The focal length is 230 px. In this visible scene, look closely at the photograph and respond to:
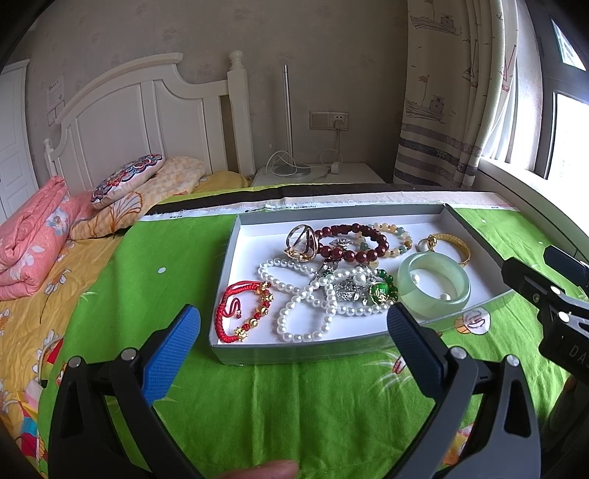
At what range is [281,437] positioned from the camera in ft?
0.330

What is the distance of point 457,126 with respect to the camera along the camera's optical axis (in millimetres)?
518

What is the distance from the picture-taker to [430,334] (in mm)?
73

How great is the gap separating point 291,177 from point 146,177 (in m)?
0.568

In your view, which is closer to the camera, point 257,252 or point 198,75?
point 257,252

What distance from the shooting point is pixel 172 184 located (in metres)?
0.731

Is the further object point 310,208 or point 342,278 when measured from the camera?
point 310,208

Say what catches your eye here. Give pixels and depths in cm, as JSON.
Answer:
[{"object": "pearls", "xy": [306, 299], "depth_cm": 19.1}]

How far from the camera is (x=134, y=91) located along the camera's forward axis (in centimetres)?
69.2

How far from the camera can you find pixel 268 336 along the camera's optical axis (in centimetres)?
16.3

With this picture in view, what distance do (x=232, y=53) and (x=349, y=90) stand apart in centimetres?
52.1

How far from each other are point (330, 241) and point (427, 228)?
0.463 ft

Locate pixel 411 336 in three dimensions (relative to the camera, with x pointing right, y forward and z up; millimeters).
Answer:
(49, 79, -39)

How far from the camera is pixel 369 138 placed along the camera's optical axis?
92.7cm

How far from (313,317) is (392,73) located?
3.529 feet

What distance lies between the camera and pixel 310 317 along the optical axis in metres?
0.176

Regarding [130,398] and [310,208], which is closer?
[130,398]

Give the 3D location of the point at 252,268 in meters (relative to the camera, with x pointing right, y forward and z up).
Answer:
(-0.041, 0.224, -0.026)
